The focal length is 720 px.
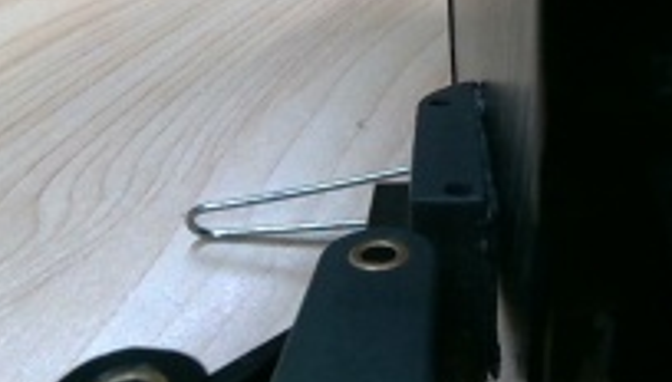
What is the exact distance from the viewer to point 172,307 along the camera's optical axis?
19.0 centimetres

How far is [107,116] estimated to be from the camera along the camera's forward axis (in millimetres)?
232

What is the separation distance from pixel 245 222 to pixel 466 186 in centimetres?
12.9

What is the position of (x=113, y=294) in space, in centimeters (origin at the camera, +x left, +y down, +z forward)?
(5.4, 2.6, 19.3)

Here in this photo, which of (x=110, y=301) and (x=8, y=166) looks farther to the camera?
(x=8, y=166)

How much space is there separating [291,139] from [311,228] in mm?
35

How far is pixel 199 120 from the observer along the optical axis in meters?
0.233

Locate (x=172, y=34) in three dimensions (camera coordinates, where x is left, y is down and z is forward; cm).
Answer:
(5.4, -5.4, 25.8)

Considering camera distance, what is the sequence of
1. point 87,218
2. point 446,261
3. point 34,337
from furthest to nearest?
1. point 87,218
2. point 34,337
3. point 446,261

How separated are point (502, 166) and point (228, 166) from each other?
0.151 m

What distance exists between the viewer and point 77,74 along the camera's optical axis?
0.797 feet

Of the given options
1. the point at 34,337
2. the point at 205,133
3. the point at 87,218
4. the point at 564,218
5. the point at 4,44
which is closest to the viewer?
the point at 564,218

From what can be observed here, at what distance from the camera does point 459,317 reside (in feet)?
0.281

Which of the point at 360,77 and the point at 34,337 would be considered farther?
the point at 360,77

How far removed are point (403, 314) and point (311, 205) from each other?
0.144m

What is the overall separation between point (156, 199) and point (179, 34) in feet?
0.237

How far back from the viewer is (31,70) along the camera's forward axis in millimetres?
243

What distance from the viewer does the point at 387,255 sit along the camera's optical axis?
81 millimetres

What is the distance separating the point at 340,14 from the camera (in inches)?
10.63

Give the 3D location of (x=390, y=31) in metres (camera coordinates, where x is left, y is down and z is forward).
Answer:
(-0.021, -0.059, 0.265)

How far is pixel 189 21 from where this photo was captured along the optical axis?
0.263 metres

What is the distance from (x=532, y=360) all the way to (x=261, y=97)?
18.5 centimetres

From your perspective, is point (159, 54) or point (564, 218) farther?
point (159, 54)
